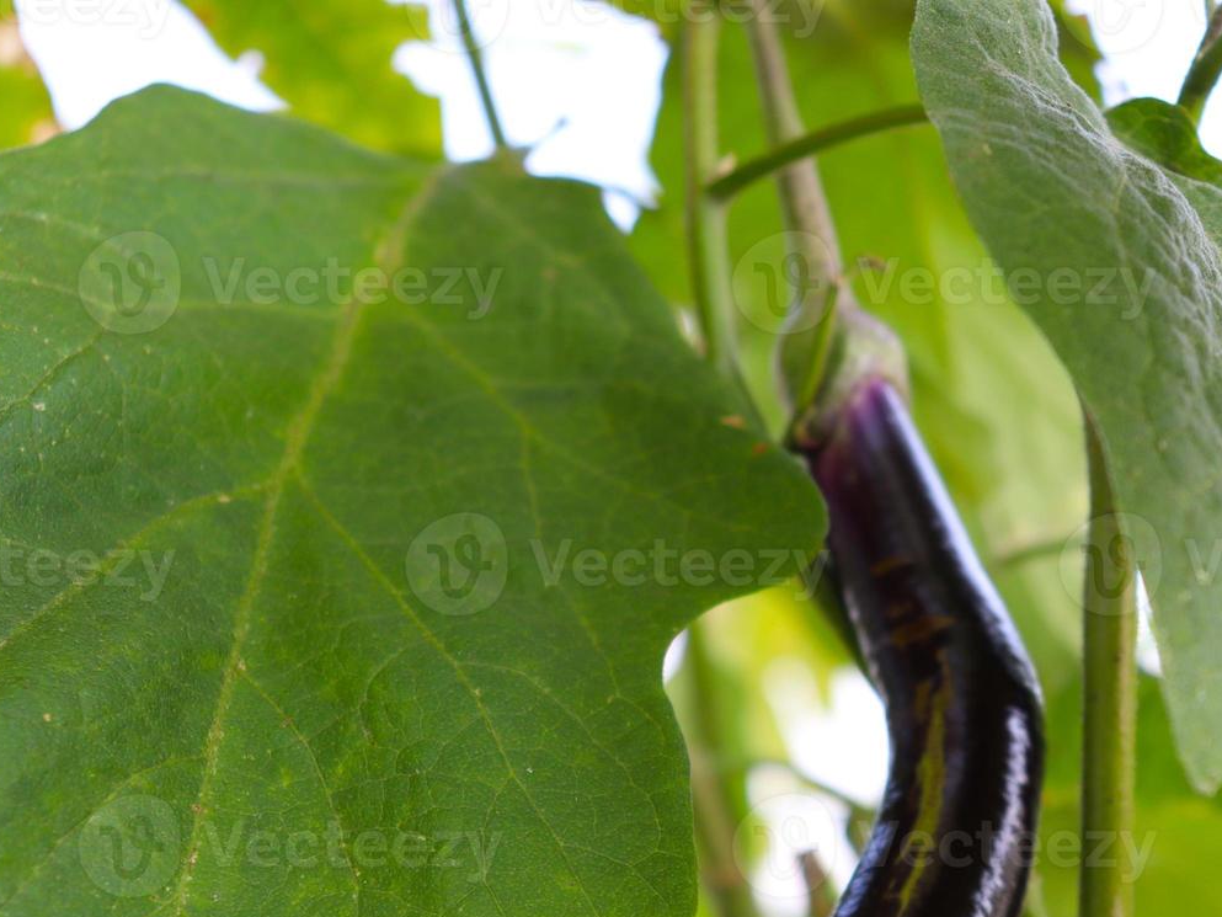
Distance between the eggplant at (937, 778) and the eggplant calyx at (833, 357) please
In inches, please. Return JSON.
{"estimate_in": 5.2}

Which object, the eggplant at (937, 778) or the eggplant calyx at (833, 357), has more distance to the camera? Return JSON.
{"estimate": "eggplant calyx"}

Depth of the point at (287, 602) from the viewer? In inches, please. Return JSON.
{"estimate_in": 20.7}

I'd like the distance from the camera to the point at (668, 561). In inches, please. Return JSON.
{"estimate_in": 22.1}

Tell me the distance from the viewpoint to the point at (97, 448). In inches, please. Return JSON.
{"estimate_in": 21.1}

